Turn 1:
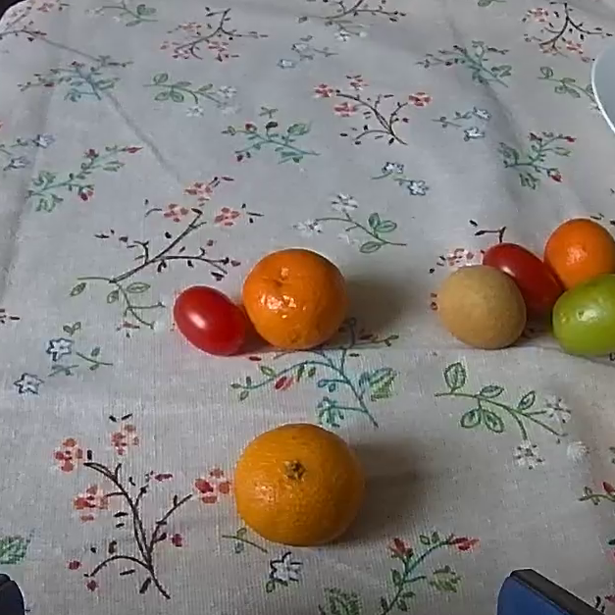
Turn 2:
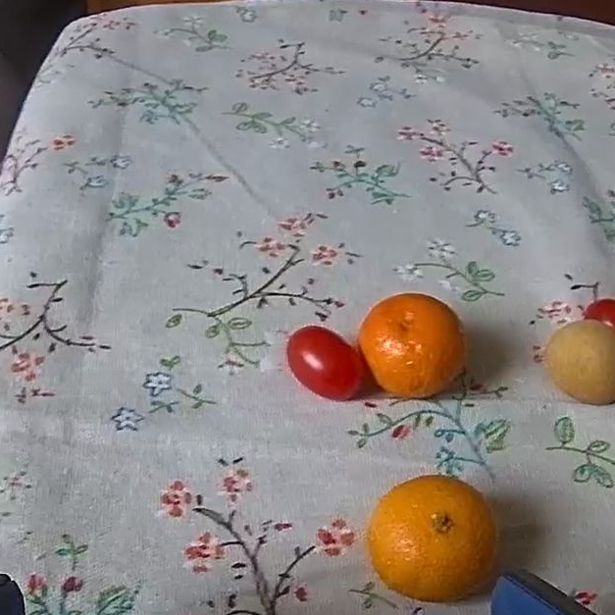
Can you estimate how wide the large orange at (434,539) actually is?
3.5 centimetres.

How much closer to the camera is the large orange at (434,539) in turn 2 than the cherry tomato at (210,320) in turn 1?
5.9 centimetres.

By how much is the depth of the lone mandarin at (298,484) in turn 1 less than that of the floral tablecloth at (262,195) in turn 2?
10.7 centimetres.

